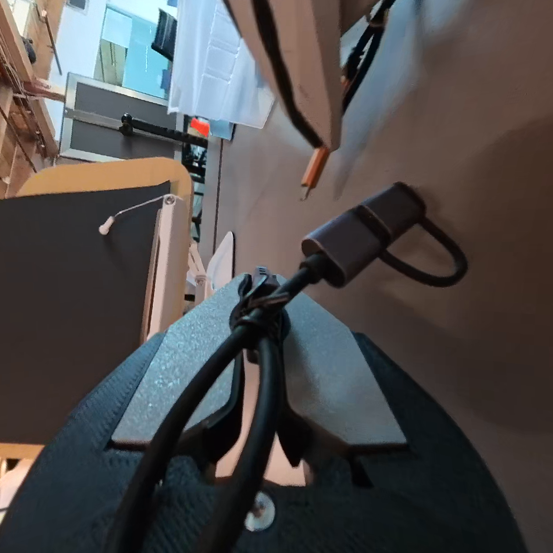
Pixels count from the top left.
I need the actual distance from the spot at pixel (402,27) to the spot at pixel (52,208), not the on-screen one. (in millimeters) Straight line: 396 mm.
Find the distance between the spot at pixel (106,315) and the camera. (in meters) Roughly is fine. Approximately 0.30 m.
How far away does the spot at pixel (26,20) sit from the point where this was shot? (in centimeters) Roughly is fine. 485 cm.
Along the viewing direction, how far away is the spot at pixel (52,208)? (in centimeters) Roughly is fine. 36 cm from the camera.
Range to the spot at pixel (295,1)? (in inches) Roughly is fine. Roughly 4 in.
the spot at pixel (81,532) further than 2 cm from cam yes
